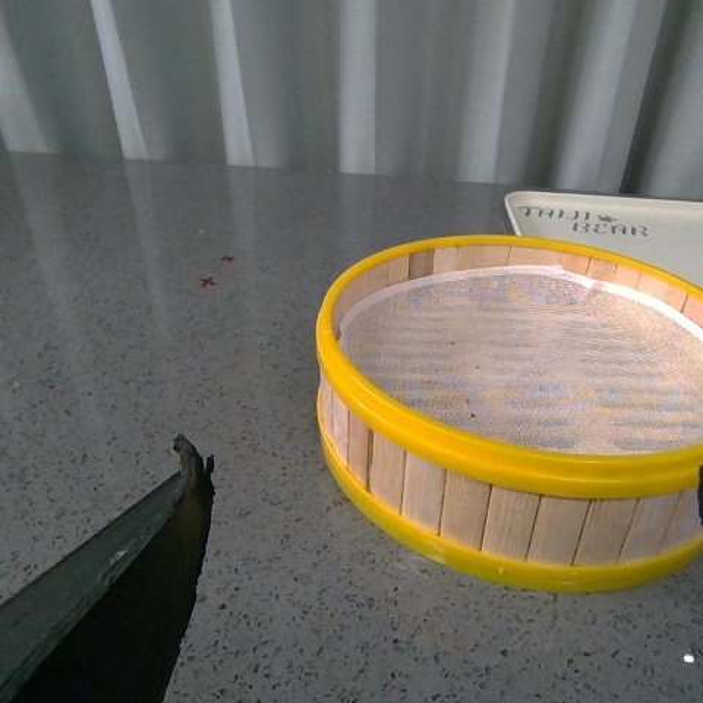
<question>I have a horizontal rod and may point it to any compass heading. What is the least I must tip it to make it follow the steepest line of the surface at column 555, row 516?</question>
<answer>about 90 degrees</answer>
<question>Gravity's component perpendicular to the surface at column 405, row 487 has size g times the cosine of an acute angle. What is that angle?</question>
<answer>about 90 degrees</answer>
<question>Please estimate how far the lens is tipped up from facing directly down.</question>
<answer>about 58 degrees</answer>
